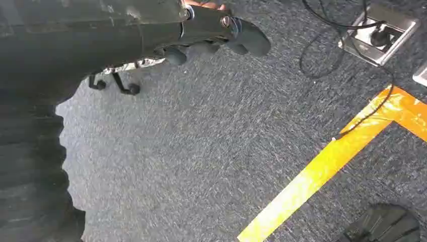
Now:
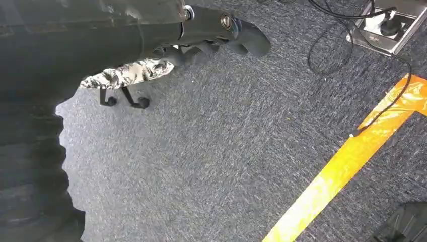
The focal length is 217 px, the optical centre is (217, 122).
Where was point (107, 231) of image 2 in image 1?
[90, 214]
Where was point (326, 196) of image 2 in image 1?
[305, 194]
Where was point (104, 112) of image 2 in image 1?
[92, 95]
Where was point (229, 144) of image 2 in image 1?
[217, 137]
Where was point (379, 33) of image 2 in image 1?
[369, 42]
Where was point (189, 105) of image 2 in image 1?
[180, 96]
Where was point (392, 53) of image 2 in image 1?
[378, 64]
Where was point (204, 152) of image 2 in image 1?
[192, 143]
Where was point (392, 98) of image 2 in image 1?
[374, 106]
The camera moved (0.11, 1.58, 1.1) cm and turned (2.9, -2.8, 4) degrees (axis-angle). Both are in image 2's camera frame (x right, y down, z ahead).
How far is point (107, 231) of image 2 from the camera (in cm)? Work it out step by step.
Match in image 1: (90, 214)
Lens distortion: small
Without the rotation = (90, 214) rotated by (-2.9, 2.8, -4) degrees = (108, 233)
Parallax in y = 233 - 231 = 2 px, too small to triangulate
Depth ~ 129.7 cm
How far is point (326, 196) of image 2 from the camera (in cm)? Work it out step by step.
Match in image 1: (305, 194)
Lens distortion: small
Without the rotation = (305, 194) rotated by (-2.9, 2.8, -4) degrees = (325, 201)
Parallax in y = 201 - 196 = 5 px, too small to triangulate
Depth ~ 55.5 cm
